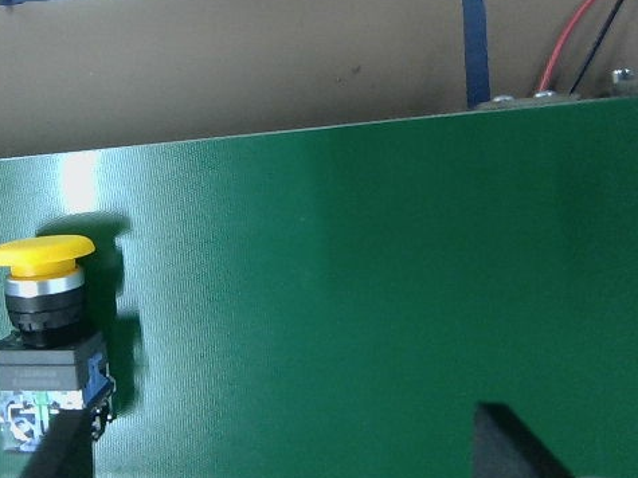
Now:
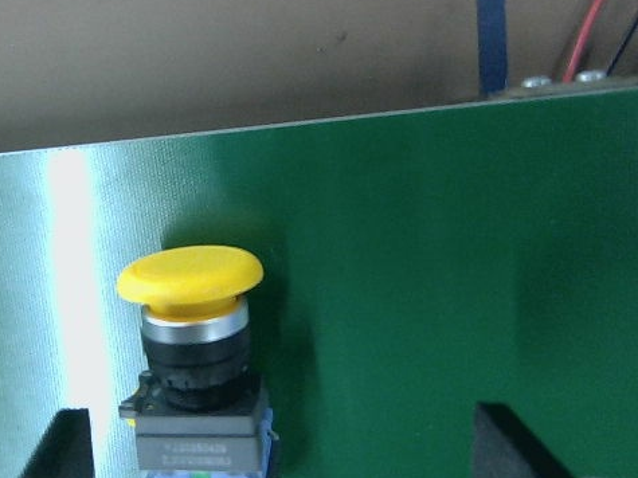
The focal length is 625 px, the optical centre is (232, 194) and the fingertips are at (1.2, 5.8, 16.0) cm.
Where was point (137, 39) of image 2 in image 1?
[192, 70]
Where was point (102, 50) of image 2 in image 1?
[164, 78]
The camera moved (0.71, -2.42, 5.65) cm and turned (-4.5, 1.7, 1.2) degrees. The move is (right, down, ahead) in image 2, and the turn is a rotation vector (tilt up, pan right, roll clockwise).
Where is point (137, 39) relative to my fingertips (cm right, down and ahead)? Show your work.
Match in image 1: (192, 70)
Lens distortion: small
With the camera's turn undone = (192, 70) rotated by (4.5, -1.7, -1.2) degrees = (169, 19)
Disparity in x = 169 - 137 = 32 px
Pixels from centre = 169 - 232 = -63 px
Depth = (focal length · move right - pixels from centre · move ahead) / disparity = (625 · 0.71 - (-63) · 5.65) / 32 = (443.75 - (-355.95)) / 32 = 799.7 / 32 = 25.0 cm
Right of the camera = (x - centre x) · depth / focal length = (137 - 232) · 25.0 / 625 = -3.8 cm
Down from the camera = (y - centre y) · depth / focal length = (39 - 194) · 25.0 / 625 = -6.2 cm
Offset = (right, down, depth) - fingertips = (-3.8, -6.2, 25.0) - (1.2, 5.8, 16.0) = (-5.0, -12.0, 9.0) cm
Is that point where the fingertips would close? no
